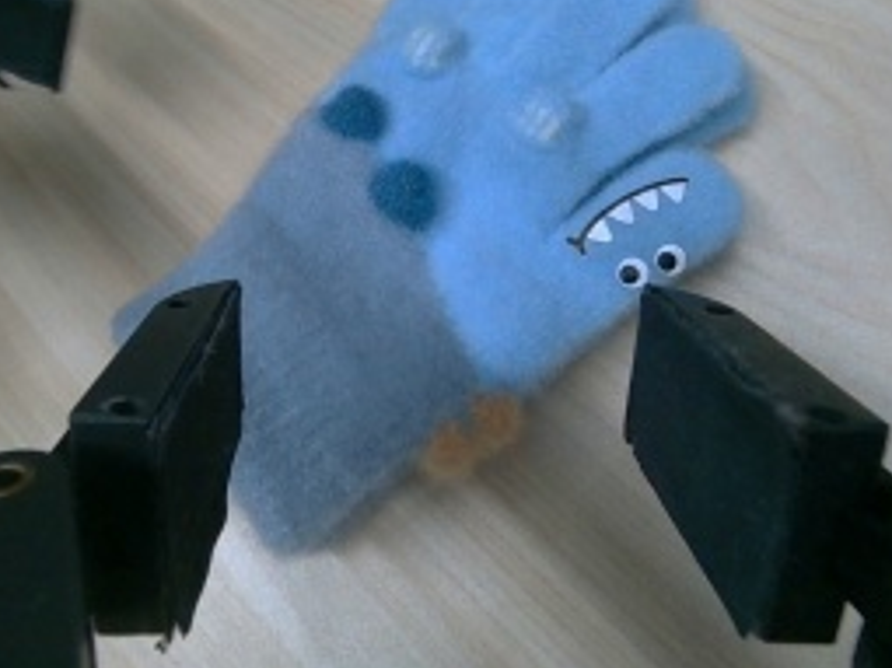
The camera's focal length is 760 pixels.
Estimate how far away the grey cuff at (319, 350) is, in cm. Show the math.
True size ≈ 6.2 cm
Opposite edges: (225, 221), (406, 469)
Apparent size = √((406 − 225)² + (469 − 221)²) = 307 px
Depth = focal length × true size / apparent size = 760 × 6.2 / 307 = 15.3 cm
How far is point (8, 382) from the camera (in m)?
0.184
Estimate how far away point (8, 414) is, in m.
0.181
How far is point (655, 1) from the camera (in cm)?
15.6
